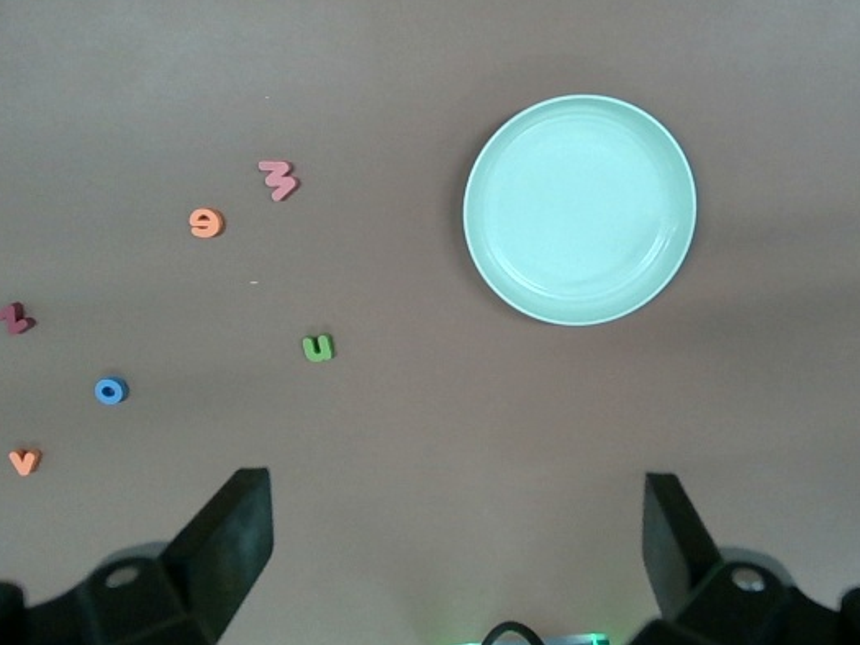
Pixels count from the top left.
- Give the distance from the end effector fingertips to the blue plate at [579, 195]. In centimetres, please. Roughly is fine.
= 41
